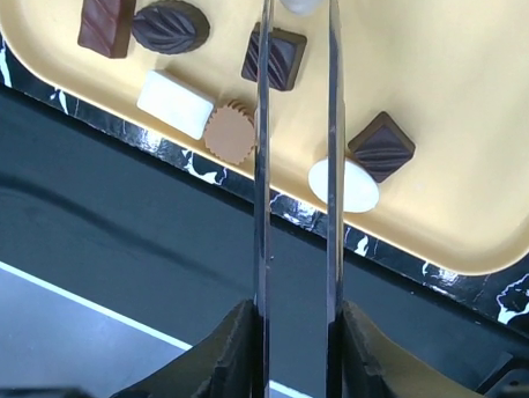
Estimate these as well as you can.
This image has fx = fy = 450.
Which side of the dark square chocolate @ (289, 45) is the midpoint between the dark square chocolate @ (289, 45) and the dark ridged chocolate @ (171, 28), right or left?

left

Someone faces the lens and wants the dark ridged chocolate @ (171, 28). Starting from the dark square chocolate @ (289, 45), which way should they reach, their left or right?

right

